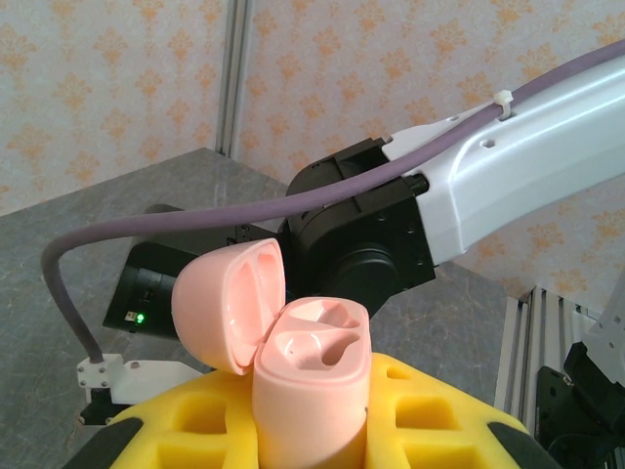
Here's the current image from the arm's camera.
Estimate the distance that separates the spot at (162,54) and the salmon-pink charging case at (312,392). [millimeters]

760 mm

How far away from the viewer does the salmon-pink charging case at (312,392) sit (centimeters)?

5.6 cm

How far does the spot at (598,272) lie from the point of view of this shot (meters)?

0.649 m

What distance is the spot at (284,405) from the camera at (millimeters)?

58 mm

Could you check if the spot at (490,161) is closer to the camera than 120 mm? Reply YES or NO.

NO

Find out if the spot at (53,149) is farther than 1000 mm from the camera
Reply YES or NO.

NO

